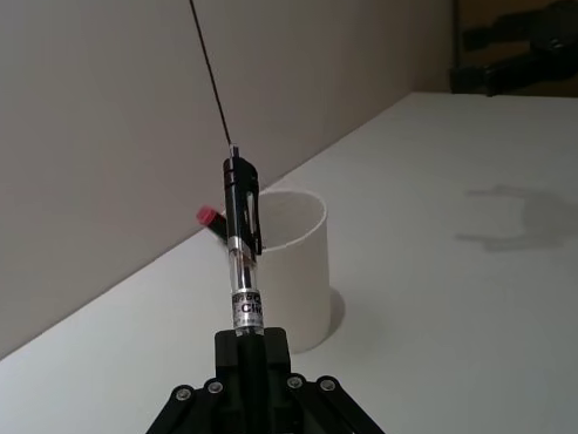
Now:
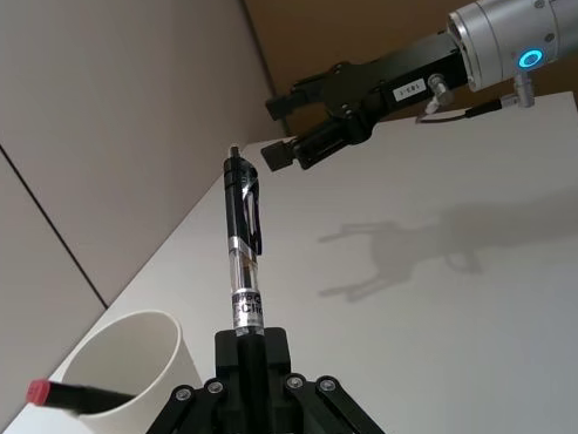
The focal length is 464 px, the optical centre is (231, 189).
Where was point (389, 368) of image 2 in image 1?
[511, 316]
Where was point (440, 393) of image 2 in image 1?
[560, 351]
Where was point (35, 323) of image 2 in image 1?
[187, 188]
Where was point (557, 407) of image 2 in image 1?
out of view
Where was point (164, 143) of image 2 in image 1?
[334, 64]
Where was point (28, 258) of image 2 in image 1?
[195, 132]
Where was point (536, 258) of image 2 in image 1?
out of view
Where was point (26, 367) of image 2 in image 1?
[172, 222]
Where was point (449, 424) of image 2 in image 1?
[562, 378]
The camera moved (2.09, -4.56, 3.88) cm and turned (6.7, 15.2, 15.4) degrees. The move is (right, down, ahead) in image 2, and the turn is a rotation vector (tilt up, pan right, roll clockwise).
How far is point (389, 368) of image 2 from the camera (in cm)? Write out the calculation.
In image 1: (511, 316)
Lens distortion: small
Corrected for the turn = (511, 316) rotated by (-6.7, -15.2, -15.4) degrees = (397, 299)
Disparity in y = 299 - 368 = -69 px
Pixels from centre = 299 - 189 = 110 px
Depth = (focal length · move down - pixels from centre · move ahead) / disparity = (464 · (-4.56) - 110 · 3.88) / (-69) = (-2115.84 - 426.8) / (-69) = -2542.64 / (-69) = 36.8 cm
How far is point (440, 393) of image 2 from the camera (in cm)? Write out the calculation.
In image 1: (560, 351)
Lens distortion: small
Corrected for the turn = (560, 351) rotated by (-6.7, -15.2, -15.4) degrees = (443, 316)
Disparity in y = 316 - 393 = -77 px
Pixels from centre = 316 - 189 = 127 px
Depth = (focal length · move down - pixels from centre · move ahead) / disparity = (464 · (-4.56) - 127 · 3.88) / (-77) = (-2115.84 - 492.76) / (-77) = -2608.6 / (-77) = 33.9 cm
